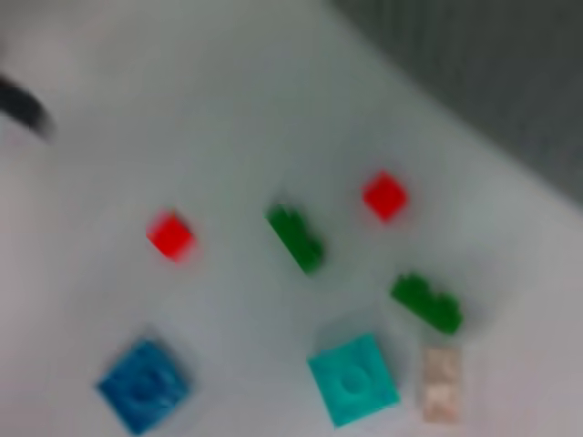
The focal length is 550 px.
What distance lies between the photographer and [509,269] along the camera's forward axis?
25.1 centimetres

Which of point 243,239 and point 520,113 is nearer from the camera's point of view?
point 520,113

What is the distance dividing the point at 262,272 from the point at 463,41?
13.5 centimetres

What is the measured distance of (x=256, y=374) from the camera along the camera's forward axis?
260 mm

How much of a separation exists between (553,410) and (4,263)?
26.9 cm

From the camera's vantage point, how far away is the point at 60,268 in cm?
27.7

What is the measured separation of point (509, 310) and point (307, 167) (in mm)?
113

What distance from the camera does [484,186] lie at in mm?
257

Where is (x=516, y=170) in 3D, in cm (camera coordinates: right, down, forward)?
(10.0, -2.3, 25.5)

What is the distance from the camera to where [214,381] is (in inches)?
10.32

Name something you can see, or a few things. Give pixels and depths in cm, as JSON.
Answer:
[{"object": "beige block", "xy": [442, 383], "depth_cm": 24.0}]

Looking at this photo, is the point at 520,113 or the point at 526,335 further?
the point at 526,335

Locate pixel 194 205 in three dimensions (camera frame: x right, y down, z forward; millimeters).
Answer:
(-51, -8, 272)

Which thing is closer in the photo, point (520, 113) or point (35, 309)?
point (520, 113)

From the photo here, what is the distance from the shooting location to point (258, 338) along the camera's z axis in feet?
0.86

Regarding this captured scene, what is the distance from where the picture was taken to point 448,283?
0.25 meters

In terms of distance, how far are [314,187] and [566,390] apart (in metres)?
0.14

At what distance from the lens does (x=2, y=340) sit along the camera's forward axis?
0.910 feet
